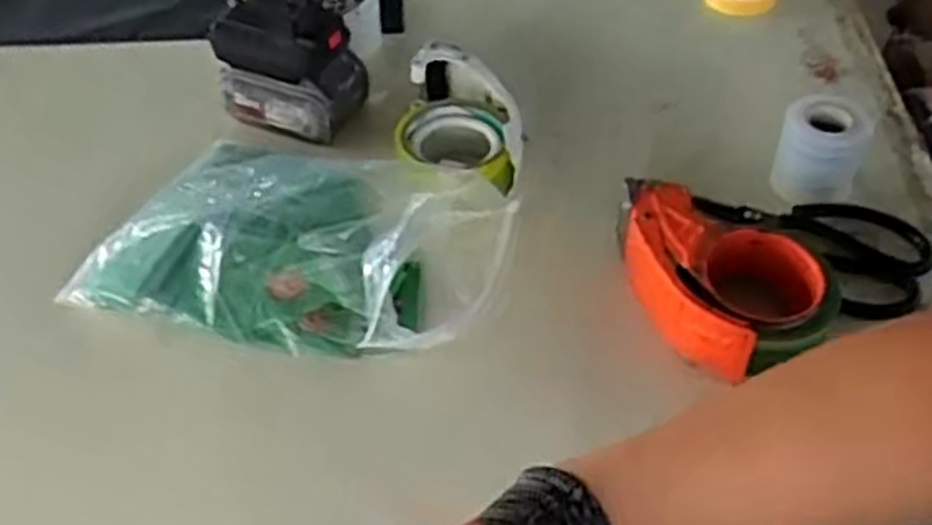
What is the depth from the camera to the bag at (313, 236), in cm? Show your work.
Opposite edges: (101, 242), (494, 283)
True span across the line of sight ≈ 29.0 cm
Apparent span = √((494 - 101)² + (283 - 242)²) = 395 px
Focal length ≈ 970 px
Depth = focal length × true span / apparent span = 970 × 29.0 / 395 = 71.2 cm
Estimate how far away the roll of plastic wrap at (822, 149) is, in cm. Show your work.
Opposite edges: (820, 94), (820, 202)
True span across the line of sight ≈ 8.2 cm
Apparent span = 202 - 94 = 108 px
Depth = focal length × true span / apparent span = 970 × 8.2 / 108 = 73.6 cm
